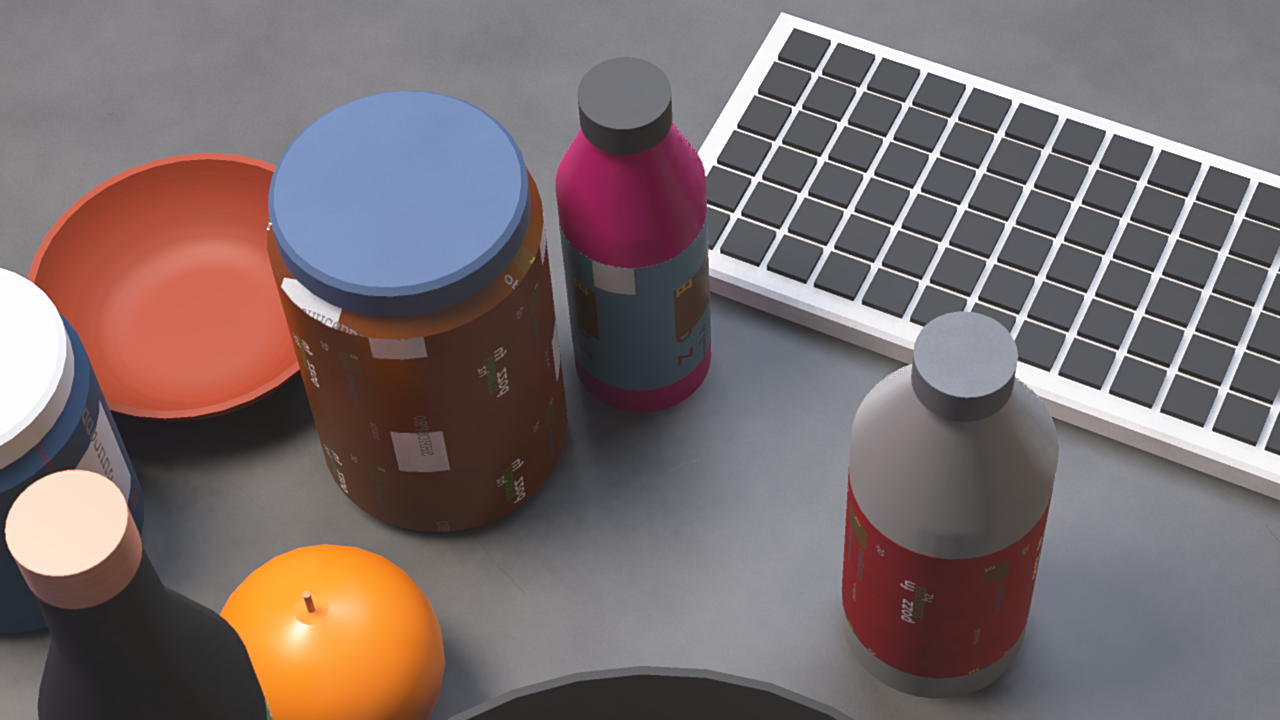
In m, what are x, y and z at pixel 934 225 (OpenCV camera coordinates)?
(0.110, -0.050, 0.906)

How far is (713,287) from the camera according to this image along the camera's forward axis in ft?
2.98

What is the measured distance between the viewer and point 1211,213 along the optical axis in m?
0.90

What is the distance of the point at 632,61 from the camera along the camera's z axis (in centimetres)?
78.3

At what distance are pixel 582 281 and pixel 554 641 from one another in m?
0.12

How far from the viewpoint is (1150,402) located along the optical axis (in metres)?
0.86

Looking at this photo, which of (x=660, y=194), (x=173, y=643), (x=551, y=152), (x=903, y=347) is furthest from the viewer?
(x=551, y=152)

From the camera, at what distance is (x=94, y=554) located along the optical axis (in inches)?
23.36

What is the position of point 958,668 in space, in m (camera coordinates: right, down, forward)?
(0.105, 0.101, 0.799)

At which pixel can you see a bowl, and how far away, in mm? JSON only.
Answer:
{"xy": [173, 287], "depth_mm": 921}

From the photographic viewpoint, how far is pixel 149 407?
0.88 metres

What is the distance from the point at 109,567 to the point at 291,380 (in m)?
0.31

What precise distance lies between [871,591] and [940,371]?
10.7 cm

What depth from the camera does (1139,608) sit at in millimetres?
832

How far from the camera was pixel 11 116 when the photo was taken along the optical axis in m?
0.98

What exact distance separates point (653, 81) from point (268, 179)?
0.20m

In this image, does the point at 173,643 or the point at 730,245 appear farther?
the point at 730,245

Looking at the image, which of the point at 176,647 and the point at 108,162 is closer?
the point at 176,647
